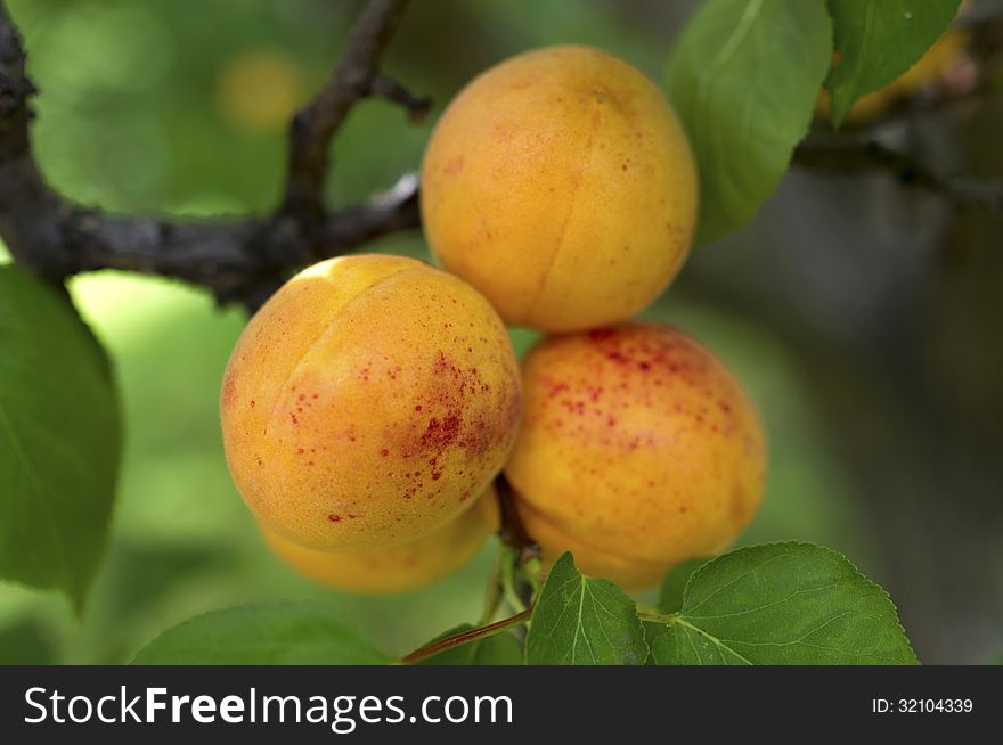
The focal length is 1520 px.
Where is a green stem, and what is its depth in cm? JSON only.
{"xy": [464, 638], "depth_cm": 22.7}
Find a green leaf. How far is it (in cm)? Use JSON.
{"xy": [782, 613], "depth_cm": 22.8}
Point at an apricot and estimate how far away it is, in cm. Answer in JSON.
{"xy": [368, 403], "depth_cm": 22.5}
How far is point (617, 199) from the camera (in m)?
0.253
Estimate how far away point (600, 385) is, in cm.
26.6
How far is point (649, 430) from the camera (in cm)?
26.3
